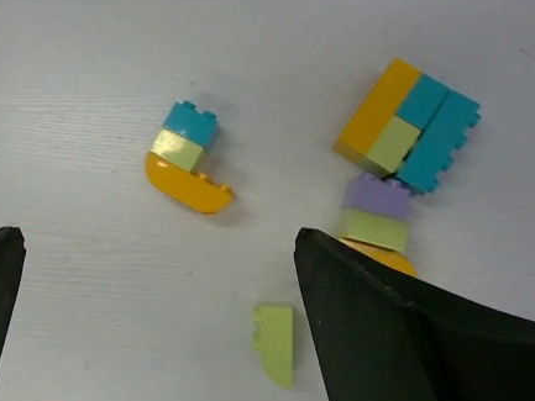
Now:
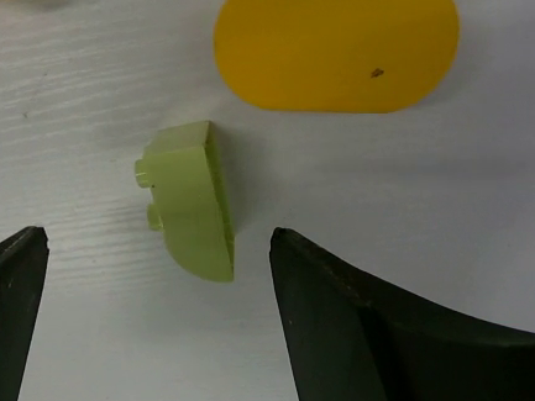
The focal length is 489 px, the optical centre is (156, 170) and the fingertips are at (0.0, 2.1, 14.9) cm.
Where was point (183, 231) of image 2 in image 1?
[271, 353]
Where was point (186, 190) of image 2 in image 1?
[279, 330]
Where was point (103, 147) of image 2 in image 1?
[229, 301]
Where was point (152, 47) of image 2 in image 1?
[270, 258]
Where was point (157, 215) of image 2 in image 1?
[258, 341]
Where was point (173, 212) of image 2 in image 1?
[268, 341]
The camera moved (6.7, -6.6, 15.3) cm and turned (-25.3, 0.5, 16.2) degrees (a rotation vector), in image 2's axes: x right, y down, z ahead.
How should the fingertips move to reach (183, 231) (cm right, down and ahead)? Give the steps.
In image 1: (271, 353)
Lens distortion: small
Without the rotation = (271, 353) rotated by (25.3, -0.5, -16.2) degrees = (276, 95)
Disparity in y = 95 - 231 = -136 px
Pixels from centre = 95 - 170 = -75 px
Depth = (focal length * move down - pixels from centre * move ahead) / disparity = (489 * (-6.6) - (-75) * 15.3) / (-136) = (-3227.4 - (-1147.5)) / (-136) = -2079.9 / (-136) = 15.3 cm
Right of the camera = (x - centre x) * depth / focal length = (183 - 156) * 15.3 / 489 = 0.8 cm
Down from the camera = (y - centre y) * depth / focal length = (231 - 170) * 15.3 / 489 = 1.9 cm
Offset = (right, down, depth) - fingertips = (0.8, 1.9, 15.3) - (0.0, 2.1, 14.9) = (0.8, -0.2, 0.4) cm
Would closing now pinch that exact spot? yes
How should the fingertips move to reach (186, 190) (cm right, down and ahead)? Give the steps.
In image 1: (279, 330)
Lens distortion: small
Without the rotation = (279, 330) rotated by (25.3, -0.5, -16.2) degrees = (279, 72)
Disparity in y = 72 - 190 = -118 px
Pixels from centre = 72 - 170 = -98 px
Depth = (focal length * move down - pixels from centre * move ahead) / disparity = (489 * (-6.6) - (-98) * 15.3) / (-118) = (-3227.4 - (-1499.4)) / (-118) = -1728 / (-118) = 14.6 cm
Right of the camera = (x - centre x) * depth / focal length = (186 - 156) * 14.6 / 489 = 0.9 cm
Down from the camera = (y - centre y) * depth / focal length = (190 - 170) * 14.6 / 489 = 0.6 cm
Offset = (right, down, depth) - fingertips = (0.9, 0.6, 14.6) - (0.0, 2.1, 14.9) = (0.9, -1.5, -0.3) cm
Would closing now pinch that exact spot? maybe
